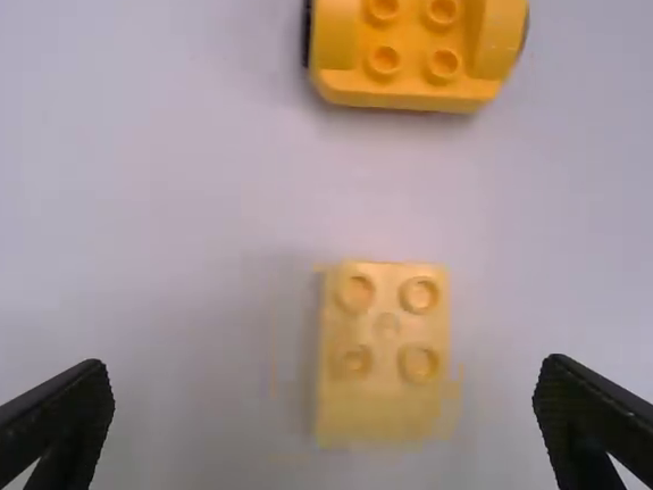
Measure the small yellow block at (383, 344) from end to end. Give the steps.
True size ≈ 4.4 cm
Edge pixels: (381, 442), (386, 262)
Size in the image = √((386 − 381)² + (442 − 262)²) = 180 px
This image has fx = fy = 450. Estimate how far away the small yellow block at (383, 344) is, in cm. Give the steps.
Distance = focal length × true size ÷ size in the image = 450 × 4.4 ÷ 180 = 11.0 cm
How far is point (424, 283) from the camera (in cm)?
11.1
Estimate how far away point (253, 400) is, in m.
0.123
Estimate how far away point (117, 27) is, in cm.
14.0
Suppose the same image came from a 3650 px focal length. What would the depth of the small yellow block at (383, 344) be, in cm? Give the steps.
Distance = focal length × true size ÷ size in the image = 3650 × 4.4 ÷ 180 = 89.2 cm
